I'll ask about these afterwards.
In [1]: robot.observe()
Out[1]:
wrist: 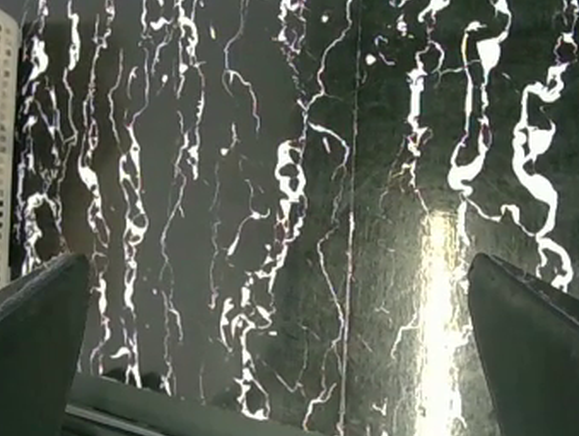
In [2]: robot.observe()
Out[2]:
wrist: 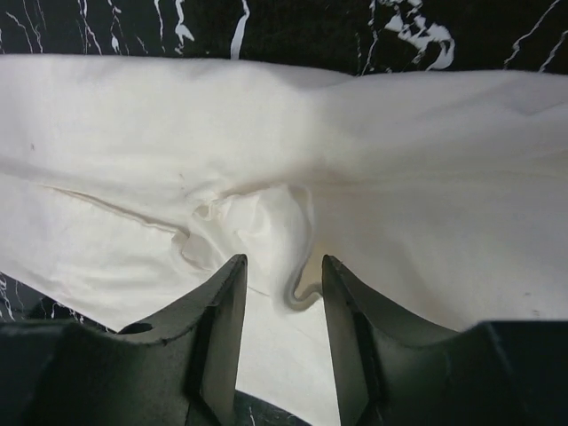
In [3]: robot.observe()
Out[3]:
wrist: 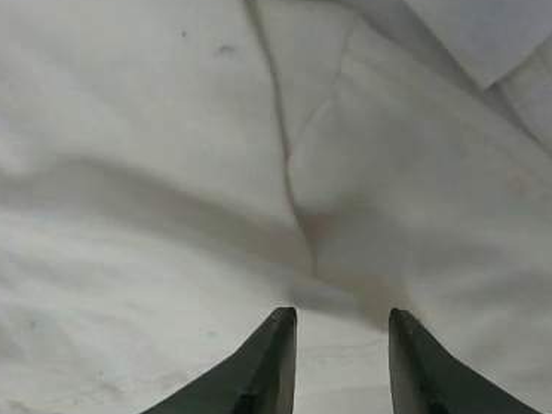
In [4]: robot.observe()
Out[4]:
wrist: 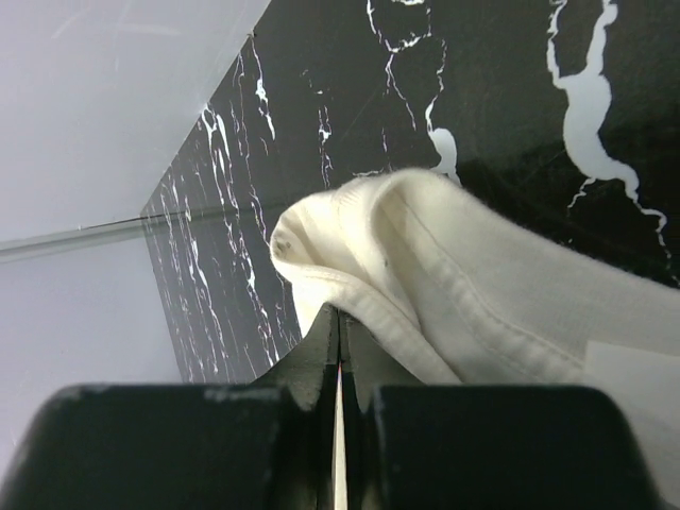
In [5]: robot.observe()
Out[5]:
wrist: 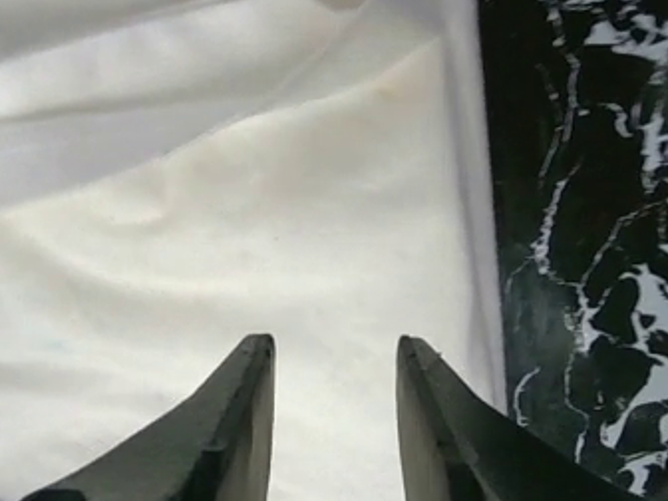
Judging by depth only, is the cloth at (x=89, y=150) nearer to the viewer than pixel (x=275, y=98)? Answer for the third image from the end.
no
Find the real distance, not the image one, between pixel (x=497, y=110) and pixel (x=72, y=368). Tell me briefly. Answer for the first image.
The 3D distance between pixel (x=497, y=110) and pixel (x=72, y=368) comes to 32 cm.
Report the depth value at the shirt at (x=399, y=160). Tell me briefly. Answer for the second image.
Seen from the camera, the shirt at (x=399, y=160) lies at a depth of 15 cm.
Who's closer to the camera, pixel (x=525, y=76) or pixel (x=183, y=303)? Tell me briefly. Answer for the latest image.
Of pixel (x=183, y=303) and pixel (x=525, y=76), the one nearer the lens is pixel (x=525, y=76).
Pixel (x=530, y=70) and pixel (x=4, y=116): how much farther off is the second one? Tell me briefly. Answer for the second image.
The camera's distance to pixel (x=4, y=116) is greater than its distance to pixel (x=530, y=70) by 17 cm.
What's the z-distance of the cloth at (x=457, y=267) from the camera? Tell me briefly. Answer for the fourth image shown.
The camera is separated from the cloth at (x=457, y=267) by 10 cm.
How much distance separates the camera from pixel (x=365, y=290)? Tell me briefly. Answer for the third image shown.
The z-distance from the camera to pixel (x=365, y=290) is 17 cm.
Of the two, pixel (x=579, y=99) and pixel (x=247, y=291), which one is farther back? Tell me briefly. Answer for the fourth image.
For pixel (x=579, y=99) versus pixel (x=247, y=291), the deeper object is pixel (x=247, y=291).
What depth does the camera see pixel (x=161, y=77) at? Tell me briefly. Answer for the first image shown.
The camera is separated from pixel (x=161, y=77) by 55 cm.
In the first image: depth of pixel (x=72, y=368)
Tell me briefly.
The z-distance from the camera to pixel (x=72, y=368) is 14 cm.
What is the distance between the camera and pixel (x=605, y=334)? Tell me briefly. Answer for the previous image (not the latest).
Seen from the camera, pixel (x=605, y=334) lies at a depth of 7 cm.
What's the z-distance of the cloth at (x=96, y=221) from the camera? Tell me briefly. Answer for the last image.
The distance from the camera to the cloth at (x=96, y=221) is 22 cm.
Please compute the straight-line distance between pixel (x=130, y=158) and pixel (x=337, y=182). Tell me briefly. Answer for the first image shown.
Pixel (x=130, y=158) and pixel (x=337, y=182) sit about 20 cm from each other.
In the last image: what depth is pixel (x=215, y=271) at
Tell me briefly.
The distance between the lens and pixel (x=215, y=271) is 22 cm.
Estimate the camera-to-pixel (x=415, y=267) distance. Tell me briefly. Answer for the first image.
Pixel (x=415, y=267) has a depth from the camera of 43 cm.
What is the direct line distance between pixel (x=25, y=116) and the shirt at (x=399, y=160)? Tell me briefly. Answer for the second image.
distance from pixel (x=25, y=116) to the shirt at (x=399, y=160) is roughly 30 cm
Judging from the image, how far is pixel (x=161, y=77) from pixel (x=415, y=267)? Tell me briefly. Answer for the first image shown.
From pixel (x=161, y=77) to pixel (x=415, y=267) it is 27 cm.
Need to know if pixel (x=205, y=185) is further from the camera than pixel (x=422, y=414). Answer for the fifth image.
yes
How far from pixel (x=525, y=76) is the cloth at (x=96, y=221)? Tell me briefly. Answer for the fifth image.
From the cloth at (x=96, y=221) to pixel (x=525, y=76) it is 12 cm.
